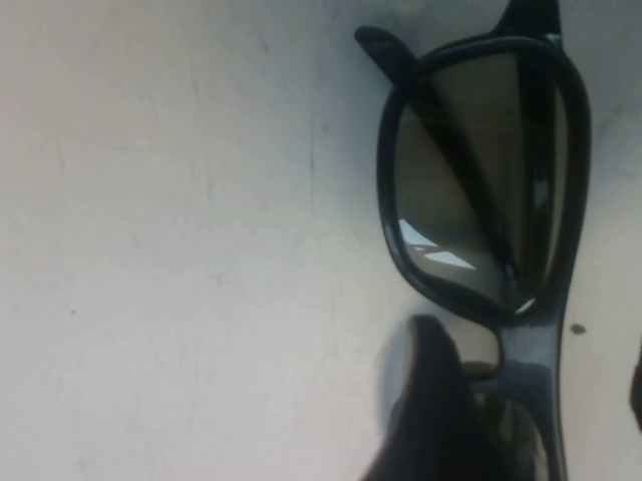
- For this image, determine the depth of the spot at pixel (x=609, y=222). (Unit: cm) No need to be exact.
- 16 cm.
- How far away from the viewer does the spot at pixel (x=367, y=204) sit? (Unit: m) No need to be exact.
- Approximately 0.15 m.
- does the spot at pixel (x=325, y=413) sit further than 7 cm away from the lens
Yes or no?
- Yes.
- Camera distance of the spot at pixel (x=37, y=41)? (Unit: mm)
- Somewhere near 138 mm.
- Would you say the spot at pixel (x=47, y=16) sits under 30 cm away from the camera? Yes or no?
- Yes.
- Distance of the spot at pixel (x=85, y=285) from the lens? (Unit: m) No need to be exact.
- Estimated at 0.16 m.
